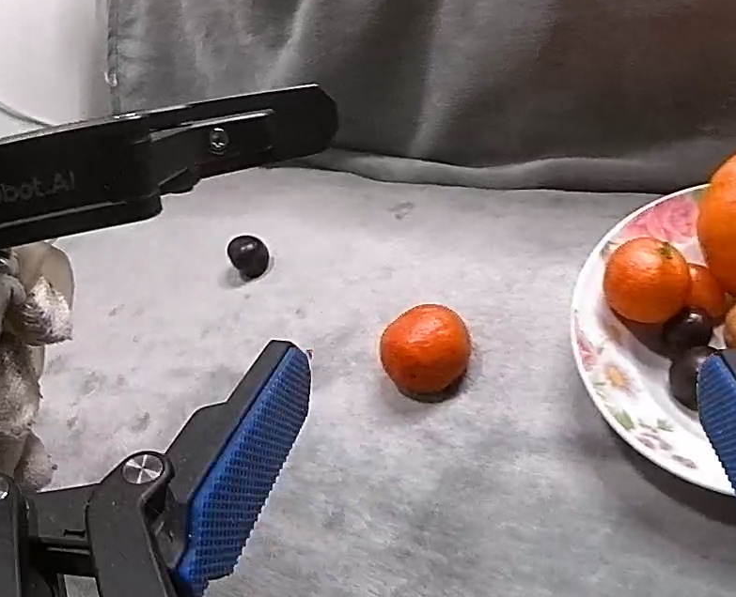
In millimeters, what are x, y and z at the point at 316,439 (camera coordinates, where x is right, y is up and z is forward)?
(-25, -65, 260)

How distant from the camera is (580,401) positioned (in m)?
0.229

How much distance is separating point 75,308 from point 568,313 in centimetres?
34.5

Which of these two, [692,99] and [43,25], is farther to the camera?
[43,25]

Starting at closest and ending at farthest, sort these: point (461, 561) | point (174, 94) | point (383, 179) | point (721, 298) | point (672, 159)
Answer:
point (461, 561) < point (721, 298) < point (672, 159) < point (383, 179) < point (174, 94)

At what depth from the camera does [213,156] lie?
0.132 meters

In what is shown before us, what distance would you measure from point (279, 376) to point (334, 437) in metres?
0.154

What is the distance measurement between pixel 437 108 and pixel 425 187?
0.053 meters

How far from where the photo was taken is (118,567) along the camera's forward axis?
0.218 feet

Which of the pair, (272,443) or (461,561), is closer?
(272,443)

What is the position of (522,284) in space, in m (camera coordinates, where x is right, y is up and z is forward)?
(0.078, 0.006, 0.287)

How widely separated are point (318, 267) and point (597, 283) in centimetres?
17.3

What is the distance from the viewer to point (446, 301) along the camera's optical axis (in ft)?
0.971

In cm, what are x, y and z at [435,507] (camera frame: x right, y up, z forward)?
(2.3, -8.2, 21.6)

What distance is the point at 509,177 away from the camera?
357mm

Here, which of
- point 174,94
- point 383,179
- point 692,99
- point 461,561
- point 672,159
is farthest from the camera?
point 174,94

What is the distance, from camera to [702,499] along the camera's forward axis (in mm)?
176

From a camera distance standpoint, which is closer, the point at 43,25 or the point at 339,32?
the point at 339,32

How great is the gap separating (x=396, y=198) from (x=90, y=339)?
234 mm

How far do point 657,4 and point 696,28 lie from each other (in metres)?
0.025

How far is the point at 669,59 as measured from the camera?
0.828 feet

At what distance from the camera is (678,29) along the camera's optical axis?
237 millimetres

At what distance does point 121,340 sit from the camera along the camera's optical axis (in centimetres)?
35.8
